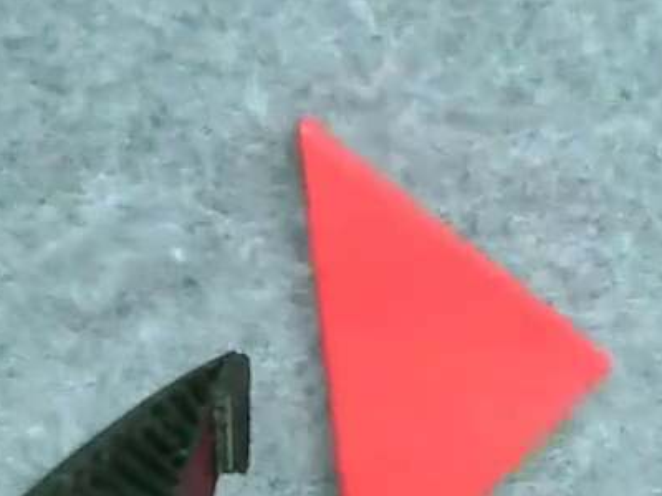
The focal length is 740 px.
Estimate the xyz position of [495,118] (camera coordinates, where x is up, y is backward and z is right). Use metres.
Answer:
(0.021, -0.123, 0.027)

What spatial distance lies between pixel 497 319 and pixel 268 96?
0.054m

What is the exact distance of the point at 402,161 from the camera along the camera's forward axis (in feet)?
0.406

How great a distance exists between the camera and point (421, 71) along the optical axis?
120mm

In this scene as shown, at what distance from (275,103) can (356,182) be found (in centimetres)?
1.8

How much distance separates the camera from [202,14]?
0.114m

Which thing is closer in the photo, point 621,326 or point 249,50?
point 249,50

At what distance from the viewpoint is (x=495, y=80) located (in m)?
0.121

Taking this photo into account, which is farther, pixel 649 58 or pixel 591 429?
pixel 591 429

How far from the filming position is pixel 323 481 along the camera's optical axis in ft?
0.467

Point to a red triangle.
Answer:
[414,336]

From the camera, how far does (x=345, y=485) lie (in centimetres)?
13.6

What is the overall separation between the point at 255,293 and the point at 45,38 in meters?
0.053

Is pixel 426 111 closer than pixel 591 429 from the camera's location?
Yes

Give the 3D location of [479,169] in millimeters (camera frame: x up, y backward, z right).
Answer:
(13, -125, 25)

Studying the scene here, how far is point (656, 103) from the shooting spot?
12.4cm

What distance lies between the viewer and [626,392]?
0.141 meters

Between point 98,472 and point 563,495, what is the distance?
94 mm
